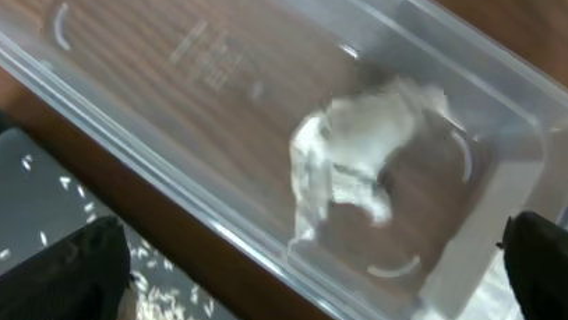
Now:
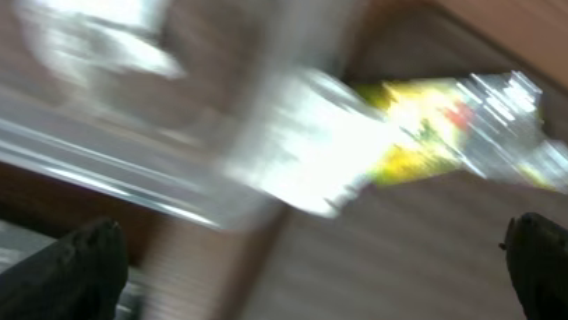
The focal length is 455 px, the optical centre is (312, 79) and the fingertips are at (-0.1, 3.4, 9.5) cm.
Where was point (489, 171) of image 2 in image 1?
out of view
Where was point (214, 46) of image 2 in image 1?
[429, 199]
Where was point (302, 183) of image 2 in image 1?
out of view
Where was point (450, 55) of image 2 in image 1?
out of view
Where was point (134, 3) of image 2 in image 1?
[368, 153]
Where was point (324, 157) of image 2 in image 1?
out of view
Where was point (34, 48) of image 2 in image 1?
[288, 178]
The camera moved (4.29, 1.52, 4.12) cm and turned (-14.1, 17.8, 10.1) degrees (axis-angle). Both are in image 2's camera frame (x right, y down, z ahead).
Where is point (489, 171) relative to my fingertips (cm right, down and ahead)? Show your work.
Same point in image 1: out of view, so can't triangulate
Depth ≈ 31.4 cm
Right of the camera = (x − centre x) × depth ÷ focal length = (489 − 312) × 31.4 ÷ 455 = 12.2 cm
Down from the camera = (y − centre y) × depth ÷ focal length = (171 − 79) × 31.4 ÷ 455 = 6.3 cm
From the fingertips = (right, down, depth) − fingertips = (12.2, 6.3, 31.4) − (-0.1, 3.4, 9.5) = (12.3, 2.9, 21.9) cm
Between the fingers? no
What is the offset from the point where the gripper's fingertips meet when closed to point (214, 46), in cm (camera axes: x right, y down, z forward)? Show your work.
Same point in image 1: (429, 199)
Lens distortion: small
With the camera's turn undone = (429, 199) rotated by (14.1, -17.8, -10.1) degrees = (292, 73)
Disparity in x = 292 − 214 = 78 px
Pixels from centre = 292 − 312 = -20 px
Depth = (focal length × move right − pixels from centre × move ahead) ÷ disparity = (455 × 4.29 − (-20) × 4.12) ÷ 78 = (1951.95 − (-82.4)) ÷ 78 = 2034.35 ÷ 78 = 26.1 cm
Right of the camera = (x − centre x) × depth ÷ focal length = (214 − 312) × 26.1 ÷ 455 = -5.6 cm
Down from the camera = (y − centre y) × depth ÷ focal length = (46 − 79) × 26.1 ÷ 455 = -1.9 cm
From the fingertips = (right, down, depth) − fingertips = (-5.6, -1.9, 26.1) − (-0.1, 3.4, 9.5) = (-5.5, -5.3, 16.6) cm
Between the fingers? no
